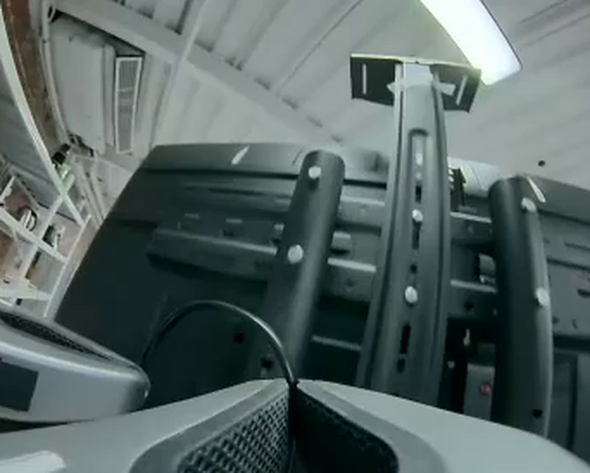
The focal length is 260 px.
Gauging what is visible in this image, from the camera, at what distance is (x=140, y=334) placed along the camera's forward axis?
344 millimetres

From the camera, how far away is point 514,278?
0.625 feet

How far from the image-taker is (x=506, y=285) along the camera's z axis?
19.8 cm

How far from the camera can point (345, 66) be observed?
55.10 inches

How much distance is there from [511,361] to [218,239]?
0.321 m

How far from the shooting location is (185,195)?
1.182 feet

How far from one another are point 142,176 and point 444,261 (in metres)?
0.615

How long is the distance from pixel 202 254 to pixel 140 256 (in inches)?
8.09

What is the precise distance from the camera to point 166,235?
32.2 cm

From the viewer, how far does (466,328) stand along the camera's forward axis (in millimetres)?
219

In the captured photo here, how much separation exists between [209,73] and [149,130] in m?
1.335

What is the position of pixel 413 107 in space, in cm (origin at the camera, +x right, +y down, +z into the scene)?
(17.4, -19.1, 34.6)

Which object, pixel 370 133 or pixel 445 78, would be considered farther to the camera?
pixel 370 133

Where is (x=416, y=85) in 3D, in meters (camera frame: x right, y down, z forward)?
(0.194, -0.244, 0.365)

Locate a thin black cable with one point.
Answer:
[213, 302]

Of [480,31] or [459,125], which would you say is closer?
[480,31]

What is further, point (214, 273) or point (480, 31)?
point (480, 31)

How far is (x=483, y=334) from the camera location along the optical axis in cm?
21.4
